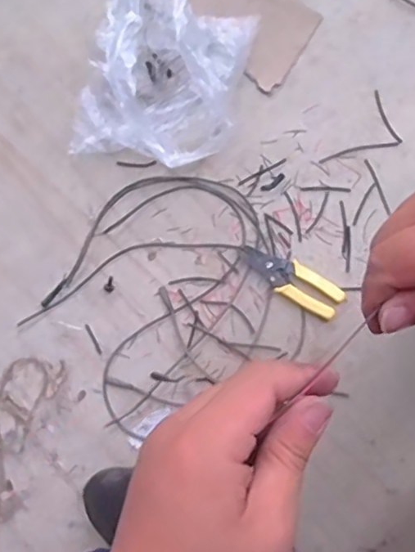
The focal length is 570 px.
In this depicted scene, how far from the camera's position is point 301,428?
0.781 ft

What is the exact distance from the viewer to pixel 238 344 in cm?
80.1

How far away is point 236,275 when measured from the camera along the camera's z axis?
0.820 meters

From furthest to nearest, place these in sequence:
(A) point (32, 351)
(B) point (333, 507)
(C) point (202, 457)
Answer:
(A) point (32, 351) > (B) point (333, 507) > (C) point (202, 457)

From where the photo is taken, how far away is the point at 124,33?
0.800m

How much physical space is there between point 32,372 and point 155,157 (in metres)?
0.350

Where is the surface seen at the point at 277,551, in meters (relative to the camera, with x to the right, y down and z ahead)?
(0.028, 0.109, 0.223)

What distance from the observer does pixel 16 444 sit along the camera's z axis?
806mm

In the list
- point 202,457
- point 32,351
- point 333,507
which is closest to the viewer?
point 202,457

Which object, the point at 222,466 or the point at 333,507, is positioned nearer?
the point at 222,466

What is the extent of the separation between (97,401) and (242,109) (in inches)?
18.81

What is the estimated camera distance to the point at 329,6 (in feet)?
2.914

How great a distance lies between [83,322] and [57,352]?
0.176 feet

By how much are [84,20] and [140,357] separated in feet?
1.722

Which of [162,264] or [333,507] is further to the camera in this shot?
[162,264]

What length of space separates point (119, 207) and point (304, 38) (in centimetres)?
38.9

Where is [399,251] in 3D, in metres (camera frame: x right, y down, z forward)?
(0.080, -0.010, 0.230)

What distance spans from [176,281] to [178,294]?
0.020 meters

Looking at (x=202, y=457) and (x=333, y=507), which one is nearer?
(x=202, y=457)

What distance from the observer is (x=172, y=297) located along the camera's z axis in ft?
2.694

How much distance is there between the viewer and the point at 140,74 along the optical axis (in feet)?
2.879

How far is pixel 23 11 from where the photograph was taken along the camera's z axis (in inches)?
36.77

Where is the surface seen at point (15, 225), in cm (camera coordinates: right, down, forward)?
(-28.1, -7.5, 87.2)
